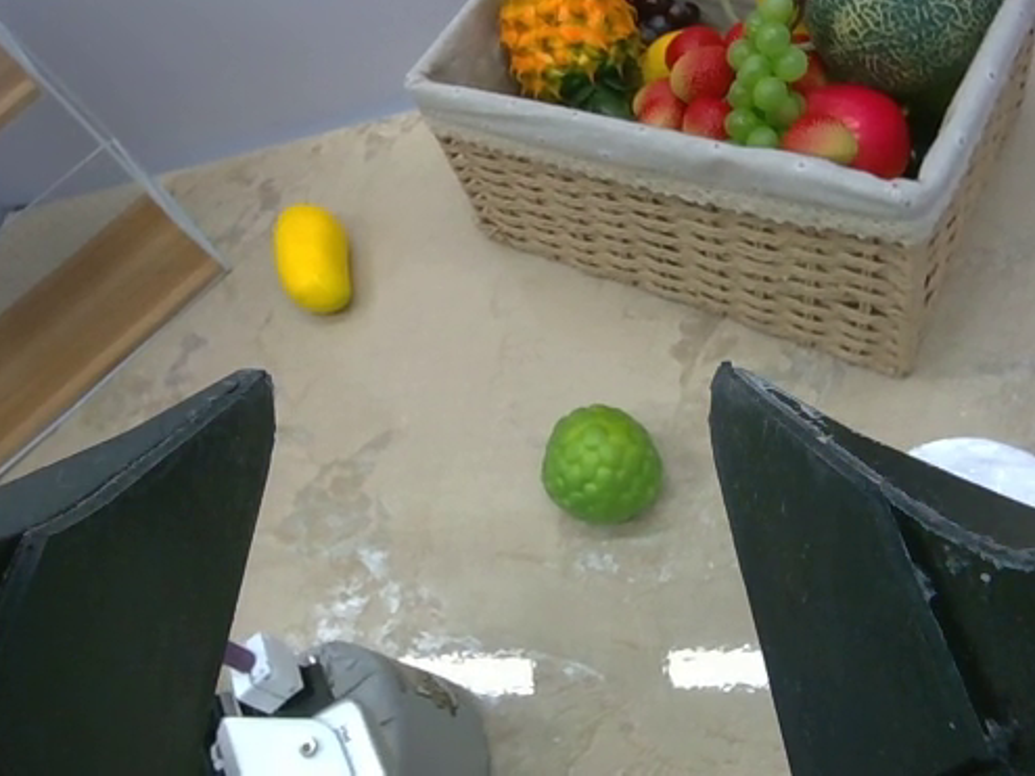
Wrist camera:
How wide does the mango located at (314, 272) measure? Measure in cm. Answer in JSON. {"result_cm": 6.3}
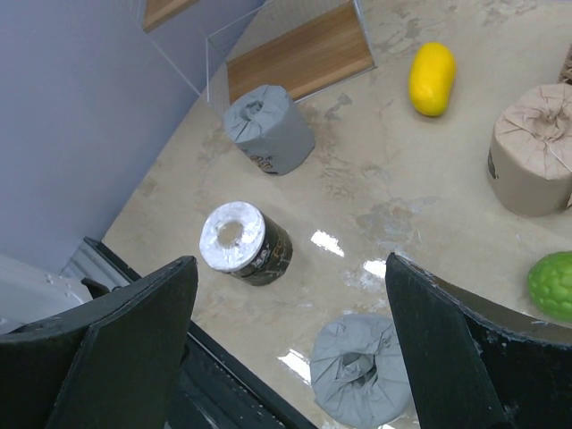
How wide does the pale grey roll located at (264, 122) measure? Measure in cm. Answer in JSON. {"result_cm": 10.3}
